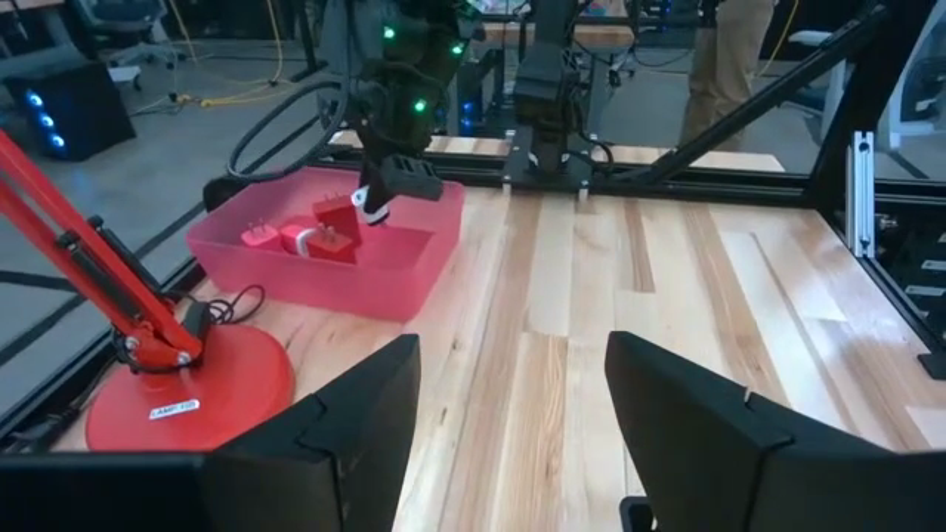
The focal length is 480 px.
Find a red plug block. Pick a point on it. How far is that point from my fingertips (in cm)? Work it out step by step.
Where the fingertips would meet: pixel (520, 354), depth ≈ 11.0 cm
Red plug block: pixel (336, 213), depth ≈ 55.6 cm
Forward = object depth - fingertip depth = 55.6 - 11.0 = 44.6 cm
Right of the fingertips ≈ -17.3 cm
Down from the fingertips ≈ -8.6 cm
Distance = sqrt(forward^2 + right^2 + down^2) = sqrt(44.6^2 + (-17.3)^2 + (-8.6)^2) = 48.6 cm
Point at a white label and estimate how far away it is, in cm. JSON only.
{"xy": [169, 411], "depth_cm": 36.0}
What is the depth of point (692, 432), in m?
0.072
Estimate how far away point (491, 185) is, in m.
0.721
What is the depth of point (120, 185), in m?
2.838
